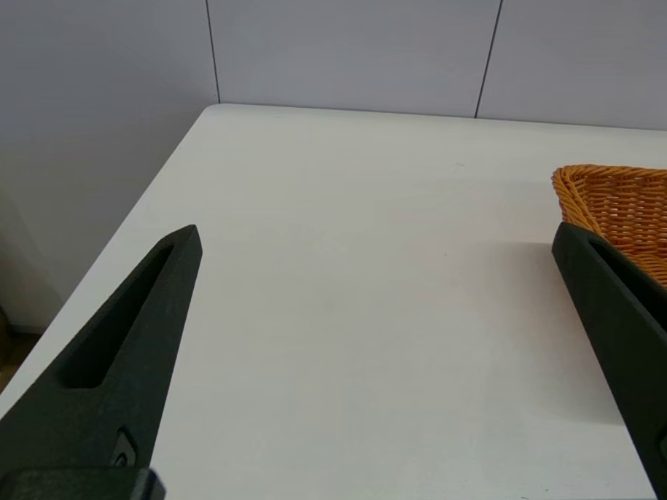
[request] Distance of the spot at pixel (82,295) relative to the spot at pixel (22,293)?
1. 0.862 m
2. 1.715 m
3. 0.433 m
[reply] 1
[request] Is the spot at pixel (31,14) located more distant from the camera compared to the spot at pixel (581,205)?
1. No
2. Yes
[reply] 2
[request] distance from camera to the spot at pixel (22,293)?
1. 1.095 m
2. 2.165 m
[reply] 1
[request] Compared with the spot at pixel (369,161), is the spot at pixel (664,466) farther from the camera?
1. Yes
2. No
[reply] 2
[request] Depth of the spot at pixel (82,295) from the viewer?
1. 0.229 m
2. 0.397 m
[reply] 2
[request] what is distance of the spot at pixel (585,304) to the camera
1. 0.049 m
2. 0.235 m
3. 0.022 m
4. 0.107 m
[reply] 4
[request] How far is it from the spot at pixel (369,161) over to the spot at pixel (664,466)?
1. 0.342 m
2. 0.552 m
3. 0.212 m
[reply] 2
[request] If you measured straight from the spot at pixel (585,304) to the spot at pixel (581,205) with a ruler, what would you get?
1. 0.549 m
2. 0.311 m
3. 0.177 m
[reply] 2
